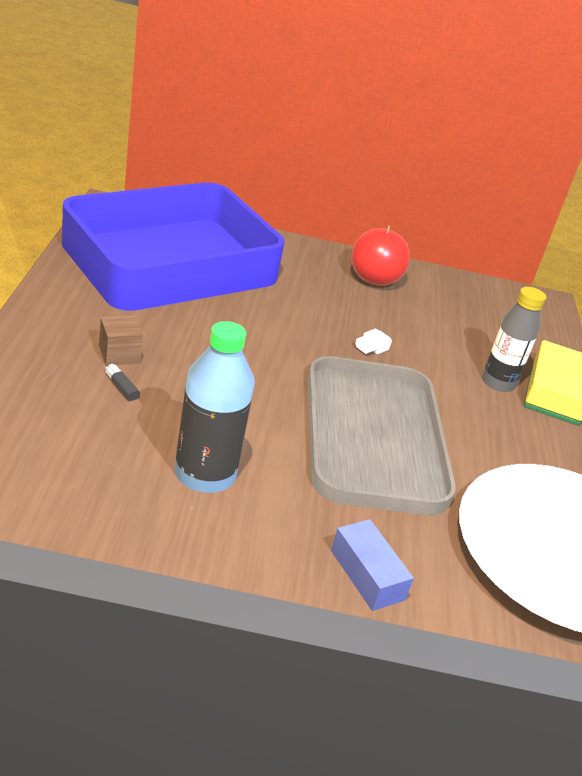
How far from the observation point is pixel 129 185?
62.32 inches

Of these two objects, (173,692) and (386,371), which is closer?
(173,692)

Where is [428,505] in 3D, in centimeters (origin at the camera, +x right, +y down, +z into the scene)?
(13.4, 11.5, 87.2)

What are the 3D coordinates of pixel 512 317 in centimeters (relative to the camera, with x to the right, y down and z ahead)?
(25.5, -8.1, 102.9)

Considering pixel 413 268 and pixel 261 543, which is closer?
pixel 261 543

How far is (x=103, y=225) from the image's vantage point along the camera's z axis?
3.925 feet

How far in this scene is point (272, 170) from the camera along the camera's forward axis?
153.7cm

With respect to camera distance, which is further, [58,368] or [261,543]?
[58,368]

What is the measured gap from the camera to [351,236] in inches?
62.64

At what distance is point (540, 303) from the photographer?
1.012 metres

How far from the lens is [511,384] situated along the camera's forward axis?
107.3 cm

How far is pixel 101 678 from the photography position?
0.404m

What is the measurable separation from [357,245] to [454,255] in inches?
17.39

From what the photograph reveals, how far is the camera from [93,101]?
13.006ft

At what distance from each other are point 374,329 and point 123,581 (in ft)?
2.496

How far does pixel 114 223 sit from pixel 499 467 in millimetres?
613

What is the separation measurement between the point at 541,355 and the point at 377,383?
0.214m
